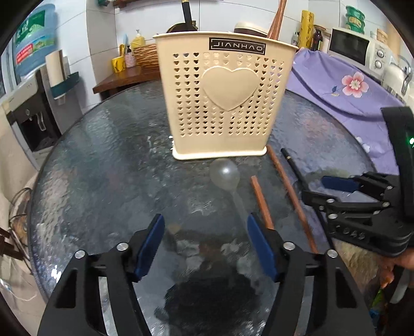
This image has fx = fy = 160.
<question>depth from camera for the cream holder at (x=223, y=95)
In m, please.</question>
<answer>approx. 0.145 m</answer>
<question>Which is closer to the camera if you compare pixel (x=116, y=227) and pixel (x=198, y=309)?</question>
<answer>pixel (x=198, y=309)</answer>
<question>How far is pixel (x=200, y=303) from where the picture was taken, in m?</question>
<answer>approx. 0.100 m</answer>
<question>Tell me how far into the scene pixel (x=314, y=112) sits, measured from the camera. In m, please.</question>
<answer>approx. 0.353 m</answer>
